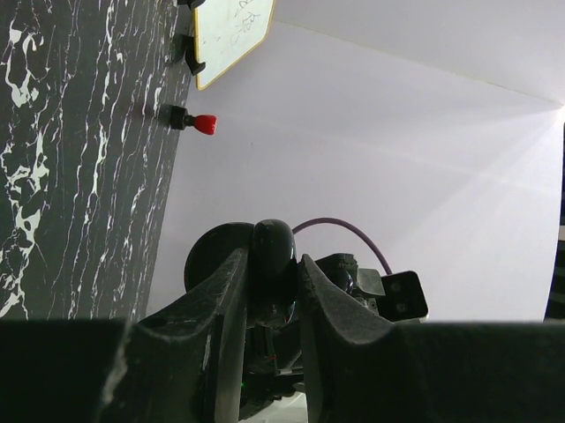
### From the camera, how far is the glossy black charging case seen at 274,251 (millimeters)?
140 mm

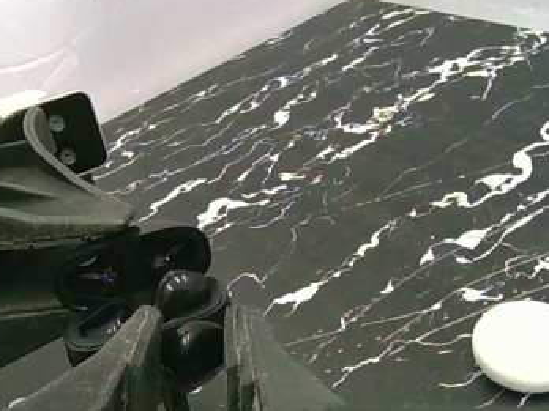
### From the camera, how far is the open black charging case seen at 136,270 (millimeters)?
182 mm

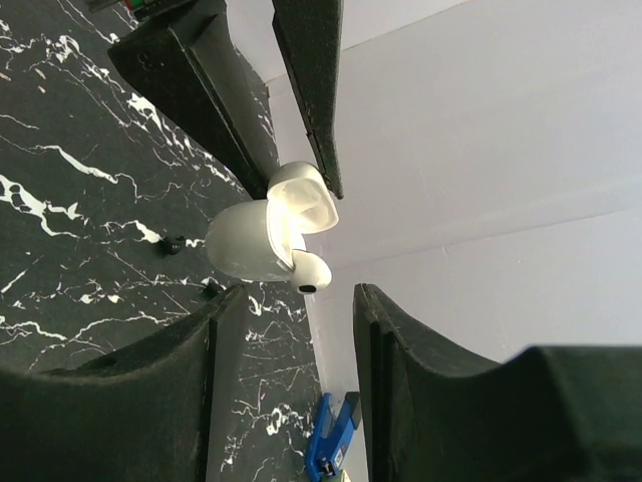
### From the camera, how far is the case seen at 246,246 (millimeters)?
133 mm

